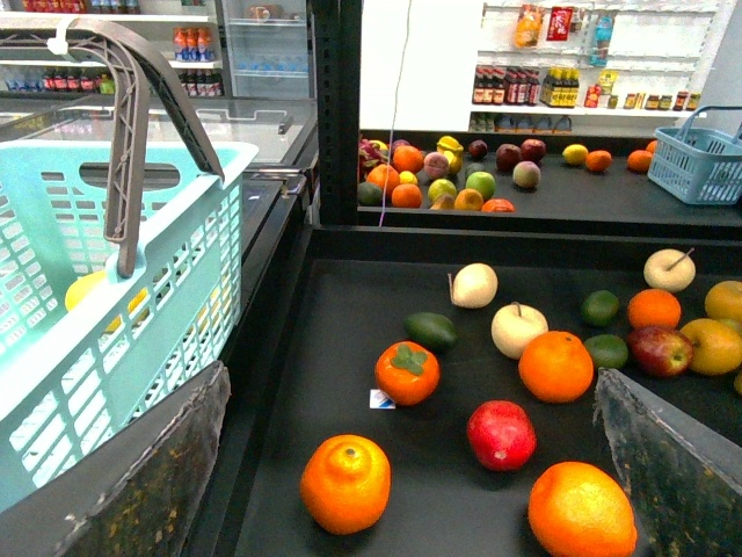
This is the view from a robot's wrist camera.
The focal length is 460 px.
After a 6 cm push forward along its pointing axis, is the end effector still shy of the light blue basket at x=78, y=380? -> Yes
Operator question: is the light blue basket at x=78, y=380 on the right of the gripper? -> No
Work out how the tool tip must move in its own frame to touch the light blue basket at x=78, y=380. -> 15.8 cm left / 9.0 cm down / 10.1 cm forward
